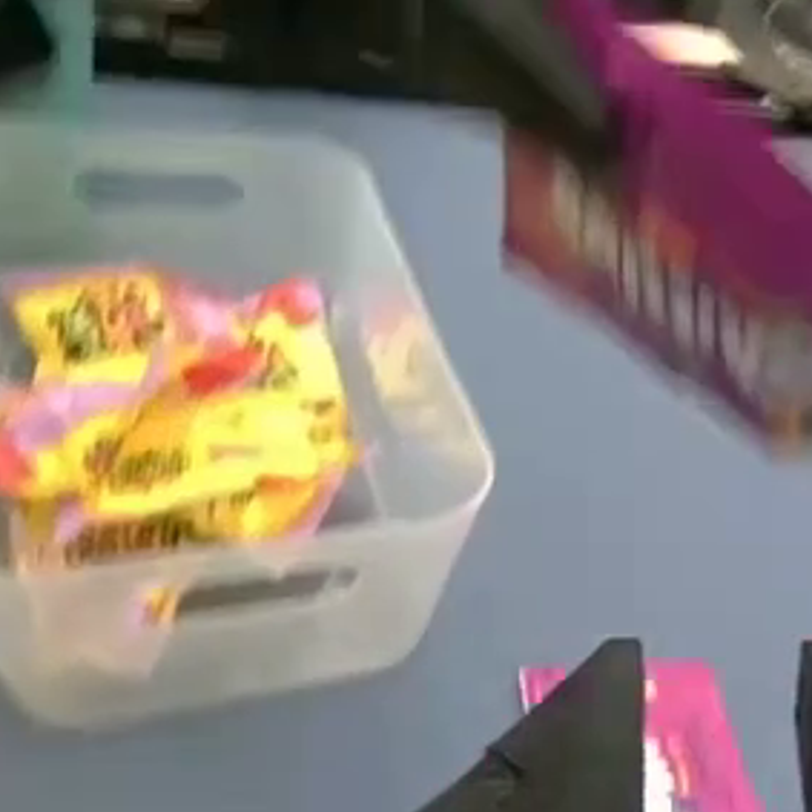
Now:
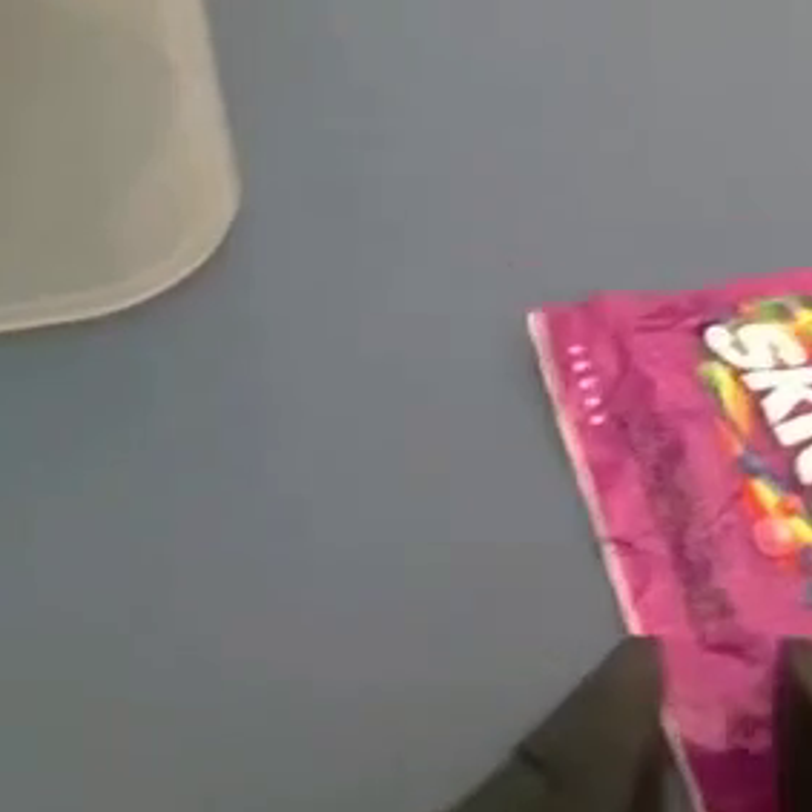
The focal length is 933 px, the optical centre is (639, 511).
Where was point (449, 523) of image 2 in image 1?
hidden
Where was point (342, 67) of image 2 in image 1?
[476, 602]
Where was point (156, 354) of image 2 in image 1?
[430, 747]
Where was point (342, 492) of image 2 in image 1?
hidden
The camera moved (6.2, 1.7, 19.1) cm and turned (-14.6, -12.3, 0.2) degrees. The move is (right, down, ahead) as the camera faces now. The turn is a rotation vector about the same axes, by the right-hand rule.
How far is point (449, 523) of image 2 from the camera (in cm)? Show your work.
Match in image 1: hidden, so can't triangulate
Depth by eye ~ 11.2 cm
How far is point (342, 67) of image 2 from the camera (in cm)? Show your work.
Match in image 1: (476, 602)
Lens distortion: small
With the camera's turn undone = (476, 602) rotated by (14.6, 12.3, -0.2) degrees = (678, 362)
Disparity in x = 678 - 342 = 336 px
Pixels from centre = 678 - 639 = 39 px
Depth = (focal length * move right - pixels from centre * move ahead) / disparity = (933 * 6.2 - 39 * 19.1) / 336 = (5784.6 - 744.9) / 336 = 5039.7 / 336 = 15.0 cm
